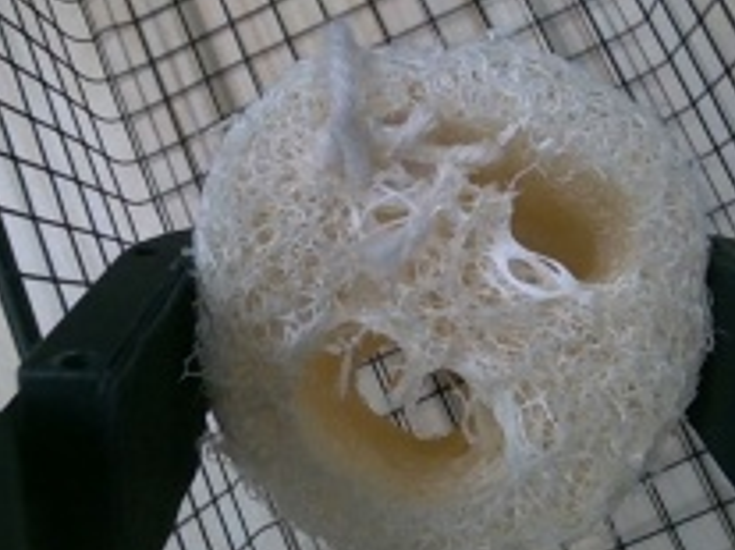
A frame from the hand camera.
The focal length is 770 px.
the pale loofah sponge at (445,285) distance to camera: 7.3 cm
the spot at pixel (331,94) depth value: 7.1 cm
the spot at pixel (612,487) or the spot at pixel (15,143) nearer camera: The spot at pixel (612,487)
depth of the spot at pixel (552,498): 7.5 cm
